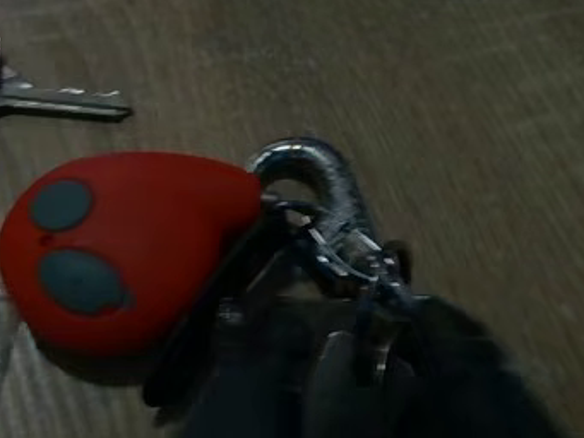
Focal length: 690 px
* **distance from camera to pixel (33,35):** 15 cm
* **pixel (542,88) depth from viewpoint:** 17 cm
* **closest between pixel (93,201) and pixel (250,421):** pixel (250,421)
* **depth to pixel (408,313):** 10 cm
* **Euclidean pixel (33,35)–pixel (542,88):** 12 cm
* **viewer distance to pixel (249,301):** 12 cm
* **pixel (151,305) depth value:** 11 cm
* **pixel (93,201) to pixel (408,313) dist:** 6 cm
